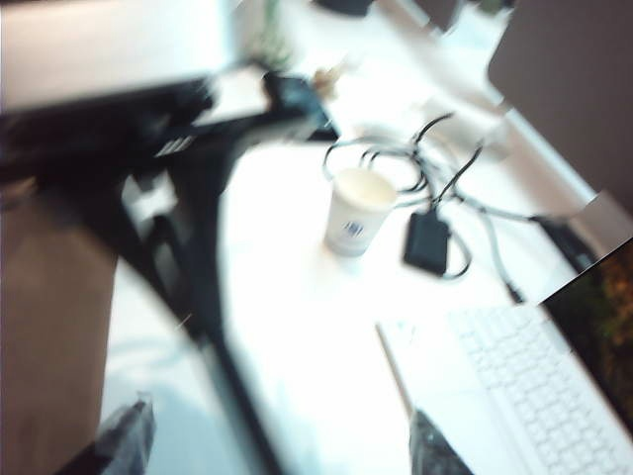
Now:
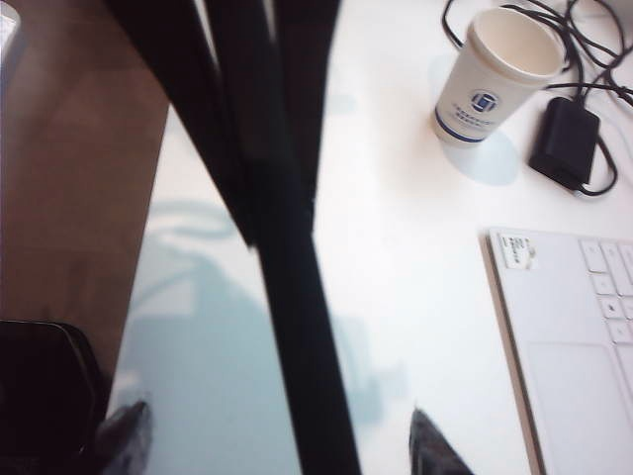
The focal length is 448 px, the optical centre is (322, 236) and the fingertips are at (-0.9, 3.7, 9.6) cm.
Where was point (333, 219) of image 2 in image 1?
[257, 328]
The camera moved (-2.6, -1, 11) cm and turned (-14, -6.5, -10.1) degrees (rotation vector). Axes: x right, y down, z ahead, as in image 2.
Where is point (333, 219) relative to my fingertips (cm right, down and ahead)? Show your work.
Match in image 1: (257, 328)
Lens distortion: small
Without the rotation = (257, 328) rotated by (14, 6.5, 10.1) degrees = (304, 209)
Shift in x = 304 - 333 = -29 px
Pixels from centre = 304 - 322 = -18 px
Depth = (focal length * move right - pixels from centre * move ahead) / shift = (448 * (-2.6) - (-18) * 11) / (-29) = (-1164.8 - (-198)) / (-29) = -966.8 / (-29) = 33.3 cm
Right of the camera = (x - centre x) * depth / focal length = (333 - 322) * 33.3 / 448 = 0.8 cm
Down from the camera = (y - centre y) * depth / focal length = (219 - 236) * 33.3 / 448 = -1.3 cm
From the fingertips = (right, down, depth) - fingertips = (0.8, -1.3, 33.3) - (-0.9, 3.7, 9.6) = (1.7, -5.0, 23.7) cm
Is that point where the fingertips would close? no
